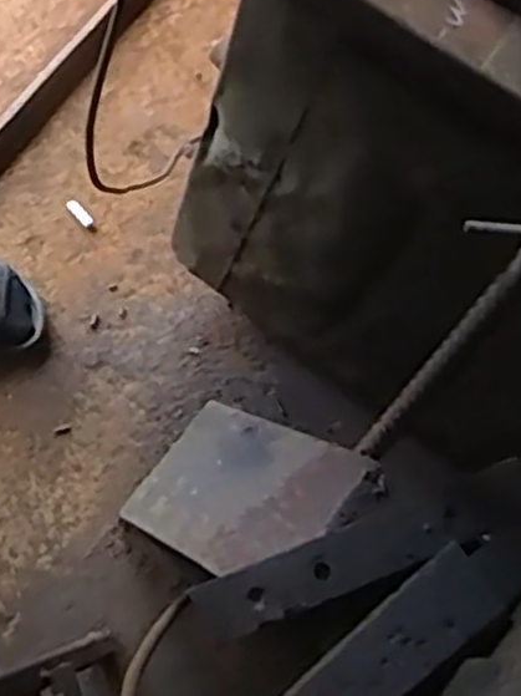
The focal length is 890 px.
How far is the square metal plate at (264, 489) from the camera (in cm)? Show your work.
Opposite edges: (119, 513), (378, 464)
Actual size ~ 24.0 cm
Size in the image = sqrt((378 - 119)**2 + (513 - 464)**2) = 264 px
Depth = focal length * actual size / size in the image = 890 * 24.0 / 264 = 80.9 cm
